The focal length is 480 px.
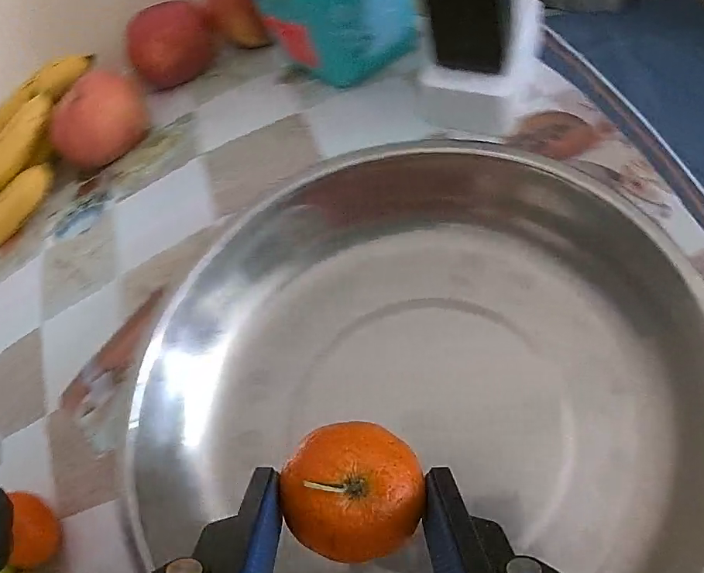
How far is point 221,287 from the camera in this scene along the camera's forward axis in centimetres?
20.0

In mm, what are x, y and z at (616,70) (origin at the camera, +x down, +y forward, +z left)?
(-140, 241, -162)

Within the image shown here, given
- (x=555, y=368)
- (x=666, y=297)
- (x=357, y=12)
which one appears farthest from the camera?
(x=357, y=12)

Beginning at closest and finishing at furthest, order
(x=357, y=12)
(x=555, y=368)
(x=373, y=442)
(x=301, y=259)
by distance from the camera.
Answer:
(x=373, y=442)
(x=555, y=368)
(x=301, y=259)
(x=357, y=12)

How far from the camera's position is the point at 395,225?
209 millimetres

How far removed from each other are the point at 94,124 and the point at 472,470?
0.30 metres

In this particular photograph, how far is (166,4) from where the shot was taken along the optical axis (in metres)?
0.31

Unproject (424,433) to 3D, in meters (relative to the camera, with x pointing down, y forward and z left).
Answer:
(0.055, 0.171, -0.027)

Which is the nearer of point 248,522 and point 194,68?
point 248,522

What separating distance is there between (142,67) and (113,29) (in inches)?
3.85

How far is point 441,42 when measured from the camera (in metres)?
0.21

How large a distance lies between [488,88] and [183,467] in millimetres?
222

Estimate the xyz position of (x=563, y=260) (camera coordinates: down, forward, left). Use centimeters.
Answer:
(-1.3, 18.2, -8.7)

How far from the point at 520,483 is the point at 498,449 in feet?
0.05

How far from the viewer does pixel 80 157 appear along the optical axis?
28.7 centimetres

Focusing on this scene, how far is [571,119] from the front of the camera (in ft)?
0.75

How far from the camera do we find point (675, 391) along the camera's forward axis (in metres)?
0.14

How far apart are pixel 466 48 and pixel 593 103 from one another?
3.31 inches

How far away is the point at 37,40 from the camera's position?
0.32 m

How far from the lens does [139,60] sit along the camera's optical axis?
305mm

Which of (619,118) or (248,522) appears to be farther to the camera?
(619,118)

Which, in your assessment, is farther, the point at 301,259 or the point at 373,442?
the point at 301,259

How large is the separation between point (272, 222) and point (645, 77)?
0.796 ft
